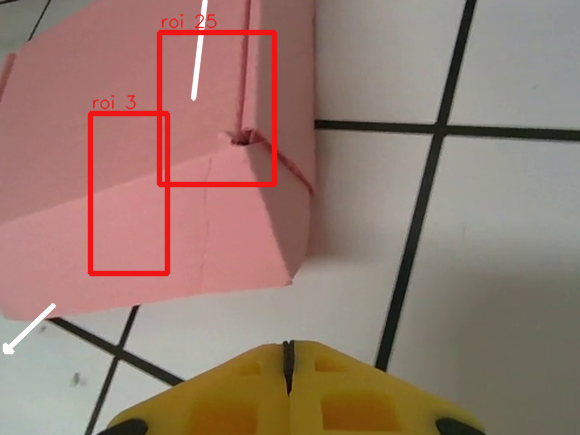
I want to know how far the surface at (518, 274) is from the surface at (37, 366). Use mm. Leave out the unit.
192
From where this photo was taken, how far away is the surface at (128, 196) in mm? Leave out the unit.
137
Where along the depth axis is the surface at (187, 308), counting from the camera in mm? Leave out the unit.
169
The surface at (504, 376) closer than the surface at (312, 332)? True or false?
True
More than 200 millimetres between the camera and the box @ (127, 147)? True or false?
False
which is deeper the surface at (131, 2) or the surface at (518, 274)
surface at (131, 2)
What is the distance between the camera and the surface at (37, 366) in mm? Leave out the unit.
199
